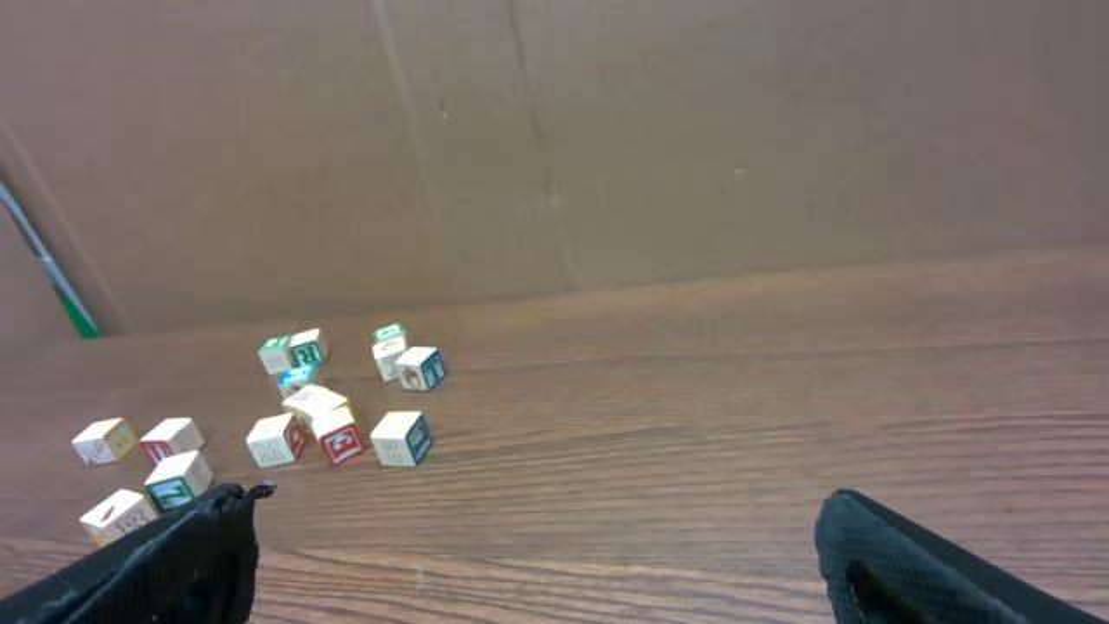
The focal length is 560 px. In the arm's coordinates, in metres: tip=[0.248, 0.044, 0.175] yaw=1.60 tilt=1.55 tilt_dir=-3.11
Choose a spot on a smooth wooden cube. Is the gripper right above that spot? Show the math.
Smooth wooden cube: pixel (274, 441)
Where the gripper would land: below the picture
Error right in the picture ~ -0.263 m
Error up in the picture ~ 0.286 m
Picture right, in the arm's axes = (cos(yaw), sin(yaw)) = (cos(1.60), sin(1.60)) = (-0.029, 1.000)
Picture up, in the arm's axes = (-sin(yaw), cos(yaw)) = (-1.000, -0.029)
Move = error right * picture right + error up * picture up = -0.263 * (-0.029, 1.000) + 0.286 * (-1.000, -0.029) = (-0.278, -0.271) m
Target = tip + move = (0.248, 0.044) + (-0.278, -0.271) = (-0.030, -0.227) m
Distance to move = sqrt((-0.278)**2 + (-0.271)**2) = 0.388 m
Lined up (within 0.02 m)? 0.388 >= 0.02, so no
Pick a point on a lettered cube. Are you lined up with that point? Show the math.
Lettered cube: pixel (125, 512)
Where the gripper would land: below the picture
Error right in the picture ~ -0.344 m
Error up in the picture ~ 0.220 m
Picture right, in the arm's axes = (cos(yaw), sin(yaw)) = (cos(1.60), sin(1.60)) = (-0.029, 1.000)
Picture up, in the arm's axes = (-sin(yaw), cos(yaw)) = (-1.000, -0.029)
Move = error right * picture right + error up * picture up = -0.344 * (-0.029, 1.000) + 0.220 * (-1.000, -0.029) = (-0.210, -0.350) m
Target = tip + move = (0.248, 0.044) + (-0.210, -0.350) = (0.038, -0.306) m
Distance to move = sqrt((-0.210)**2 + (-0.350)**2) = 0.408 m
Lined up (within 0.02 m)? 0.408 >= 0.02, so no
